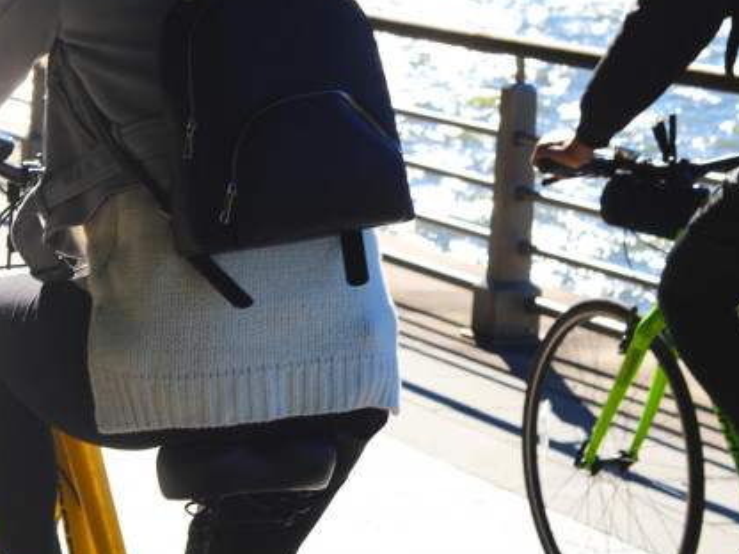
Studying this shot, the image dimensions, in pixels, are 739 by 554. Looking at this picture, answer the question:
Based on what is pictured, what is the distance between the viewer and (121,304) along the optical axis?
99.4 inches

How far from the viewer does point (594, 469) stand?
4.76 metres

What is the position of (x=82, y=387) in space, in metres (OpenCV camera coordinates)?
(-0.37, 0.14, 2.61)

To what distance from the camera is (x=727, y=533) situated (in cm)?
537

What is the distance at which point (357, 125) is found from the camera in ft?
7.91

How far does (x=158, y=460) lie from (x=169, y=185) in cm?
36

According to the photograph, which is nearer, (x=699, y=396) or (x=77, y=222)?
(x=77, y=222)

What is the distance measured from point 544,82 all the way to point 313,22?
3980 centimetres

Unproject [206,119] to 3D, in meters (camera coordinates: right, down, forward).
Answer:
(-0.19, -0.19, 2.36)

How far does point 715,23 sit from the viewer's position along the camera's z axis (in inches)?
145

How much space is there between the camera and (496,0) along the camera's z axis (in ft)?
230

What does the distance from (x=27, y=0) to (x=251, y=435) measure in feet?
2.05

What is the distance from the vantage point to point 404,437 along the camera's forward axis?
6.20 metres

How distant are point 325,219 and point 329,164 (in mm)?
66

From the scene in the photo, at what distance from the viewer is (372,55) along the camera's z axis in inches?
98.1

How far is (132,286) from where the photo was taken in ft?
8.27

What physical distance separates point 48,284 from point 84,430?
0.71 ft

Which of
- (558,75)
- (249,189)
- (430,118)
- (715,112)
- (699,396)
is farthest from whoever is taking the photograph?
(558,75)

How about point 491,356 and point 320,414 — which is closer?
point 320,414

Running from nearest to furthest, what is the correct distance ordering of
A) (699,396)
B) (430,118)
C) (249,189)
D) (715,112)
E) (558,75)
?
(249,189)
(699,396)
(430,118)
(715,112)
(558,75)

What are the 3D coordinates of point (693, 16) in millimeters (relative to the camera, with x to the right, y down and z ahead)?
(610, -489, 3717)

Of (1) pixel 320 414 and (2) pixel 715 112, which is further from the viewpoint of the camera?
(2) pixel 715 112

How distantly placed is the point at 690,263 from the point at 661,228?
30 centimetres
